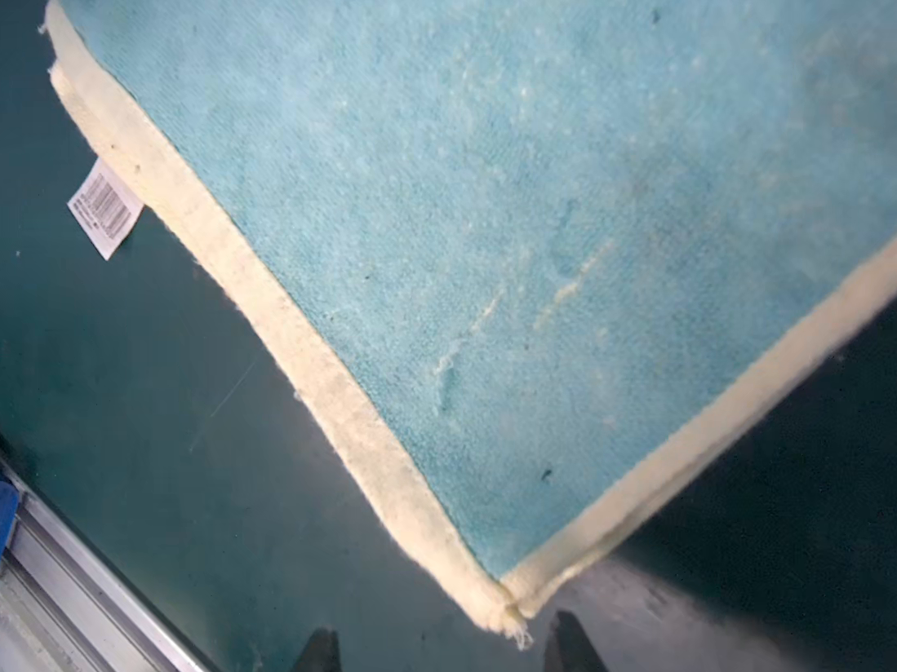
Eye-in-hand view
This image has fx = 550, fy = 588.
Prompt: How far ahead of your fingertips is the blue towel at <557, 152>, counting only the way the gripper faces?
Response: 0.069 metres

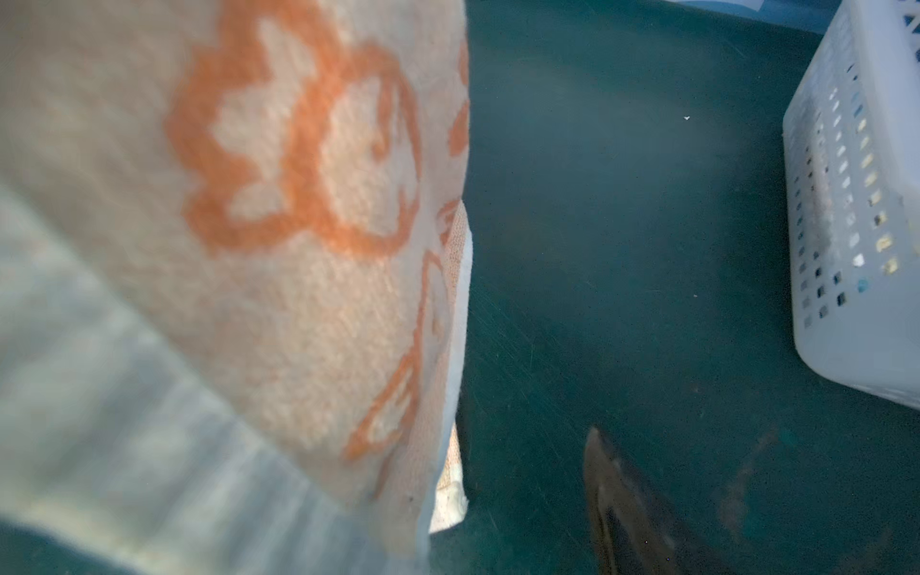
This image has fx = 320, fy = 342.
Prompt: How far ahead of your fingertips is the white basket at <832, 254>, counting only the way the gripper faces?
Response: 0.087 metres

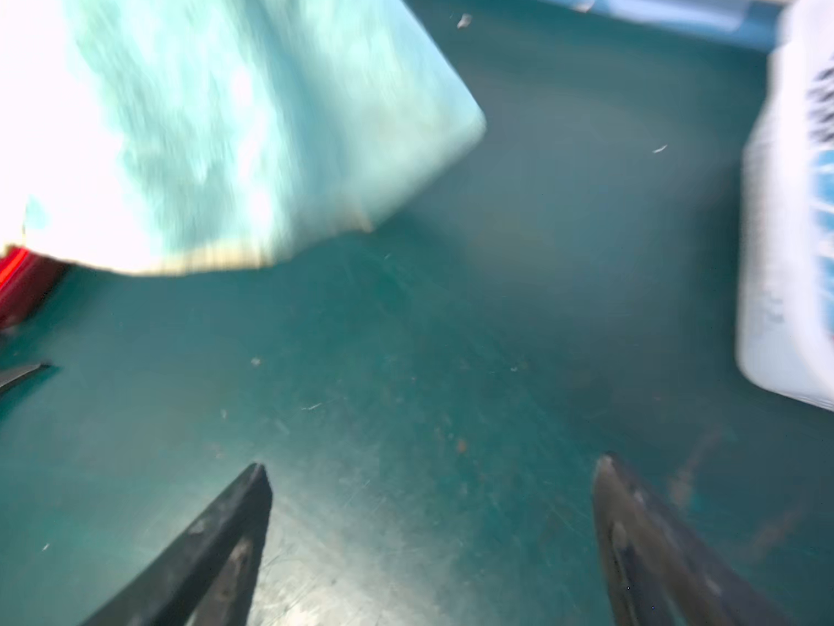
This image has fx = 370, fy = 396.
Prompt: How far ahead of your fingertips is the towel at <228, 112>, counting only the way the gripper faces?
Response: 0.091 metres

